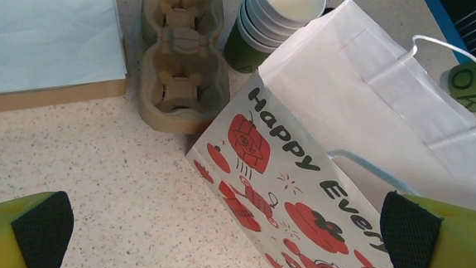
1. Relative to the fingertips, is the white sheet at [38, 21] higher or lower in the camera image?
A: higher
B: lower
A: higher
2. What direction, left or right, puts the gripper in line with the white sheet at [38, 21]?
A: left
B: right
A: left
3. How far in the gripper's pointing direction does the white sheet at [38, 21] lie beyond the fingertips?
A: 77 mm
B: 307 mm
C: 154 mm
B: 307 mm
